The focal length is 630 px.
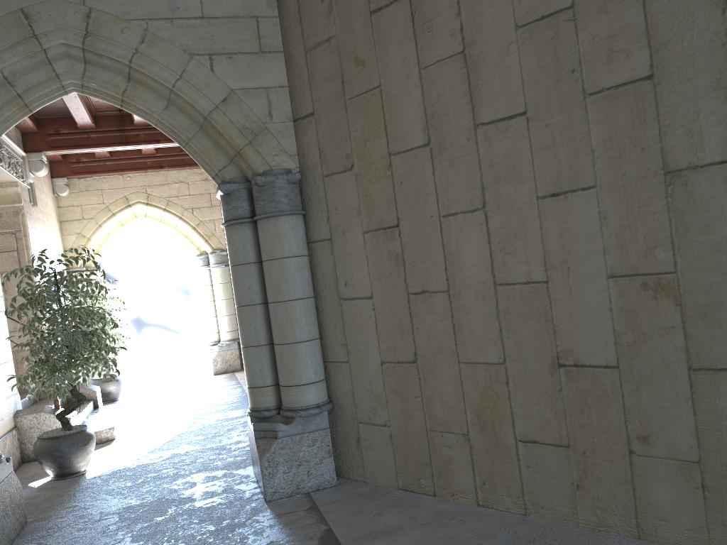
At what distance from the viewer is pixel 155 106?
338cm

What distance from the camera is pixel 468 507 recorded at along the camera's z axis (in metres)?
2.93

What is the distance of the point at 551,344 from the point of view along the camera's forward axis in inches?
101

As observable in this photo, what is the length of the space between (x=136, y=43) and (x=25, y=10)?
1.70 ft

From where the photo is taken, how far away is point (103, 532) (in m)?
3.25

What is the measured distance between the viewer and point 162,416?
631 centimetres

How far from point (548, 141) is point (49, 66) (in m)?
2.53

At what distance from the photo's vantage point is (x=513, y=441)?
2.75 meters

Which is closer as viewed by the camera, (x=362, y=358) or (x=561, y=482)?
(x=561, y=482)

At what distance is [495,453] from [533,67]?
1.64 metres

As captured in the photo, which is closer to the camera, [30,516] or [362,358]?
[362,358]

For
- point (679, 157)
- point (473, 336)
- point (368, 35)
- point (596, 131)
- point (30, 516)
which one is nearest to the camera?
point (679, 157)

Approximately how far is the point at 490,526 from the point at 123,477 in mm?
2675

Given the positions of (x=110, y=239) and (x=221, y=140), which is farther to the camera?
(x=110, y=239)

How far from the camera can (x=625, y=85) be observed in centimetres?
223

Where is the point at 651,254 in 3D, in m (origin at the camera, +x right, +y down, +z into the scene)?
(1.03, -0.17, 2.24)

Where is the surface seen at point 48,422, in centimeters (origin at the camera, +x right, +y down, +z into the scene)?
(-255, 98, 509)

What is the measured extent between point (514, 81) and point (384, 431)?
1825mm

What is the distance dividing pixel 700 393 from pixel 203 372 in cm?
810

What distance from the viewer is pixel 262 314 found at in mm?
3516

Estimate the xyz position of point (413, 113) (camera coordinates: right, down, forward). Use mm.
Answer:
(232, -872, 2919)

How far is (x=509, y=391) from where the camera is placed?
274 centimetres

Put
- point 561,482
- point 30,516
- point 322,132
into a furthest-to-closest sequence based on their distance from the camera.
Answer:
point 30,516 → point 322,132 → point 561,482
